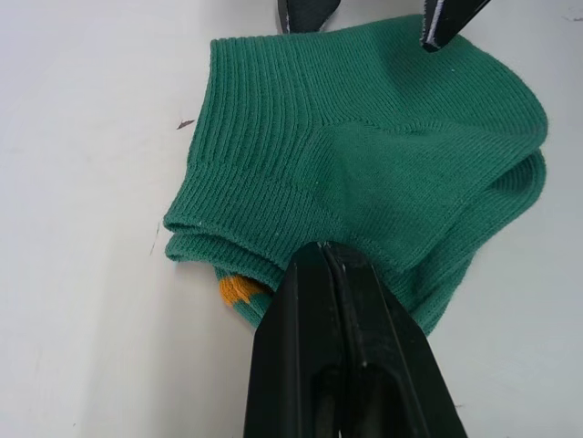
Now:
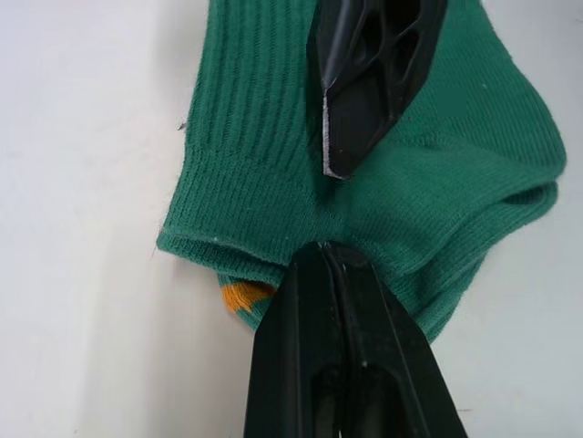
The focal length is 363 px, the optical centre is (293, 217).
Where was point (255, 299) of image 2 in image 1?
[254, 292]
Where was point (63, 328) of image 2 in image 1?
[64, 325]
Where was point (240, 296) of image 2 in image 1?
[240, 287]
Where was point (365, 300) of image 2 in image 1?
on the gripper
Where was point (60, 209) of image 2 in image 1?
[59, 209]
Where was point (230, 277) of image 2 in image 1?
[230, 272]
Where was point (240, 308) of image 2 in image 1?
[238, 301]
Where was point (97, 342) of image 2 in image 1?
[98, 339]
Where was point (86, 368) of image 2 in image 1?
[88, 364]
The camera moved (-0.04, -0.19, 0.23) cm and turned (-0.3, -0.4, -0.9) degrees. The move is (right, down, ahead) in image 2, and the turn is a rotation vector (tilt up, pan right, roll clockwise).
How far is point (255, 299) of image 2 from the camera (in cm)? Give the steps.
In image 1: (254, 292)
Lens distortion: small
Without the rotation = (254, 292) rotated by (0.3, 0.4, 0.9) degrees = (255, 289)
Disparity in y = 289 - 299 = -10 px
Pixels from centre = 289 - 217 = 72 px
Depth = (focal length * move down - pixels from centre * move ahead) / disparity = (363 * (-0.19) - 72 * 0.23) / (-10) = (-68.97 - 16.56) / (-10) = -85.53 / (-10) = 8.6 cm
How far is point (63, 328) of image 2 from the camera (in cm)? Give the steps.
In image 1: (64, 325)
Lens distortion: small
Without the rotation = (64, 325) rotated by (0.3, 0.4, 0.9) degrees = (66, 319)
Disparity in y = 319 - 328 = -9 px, too small to triangulate
Depth by eye ~ 10.6 cm
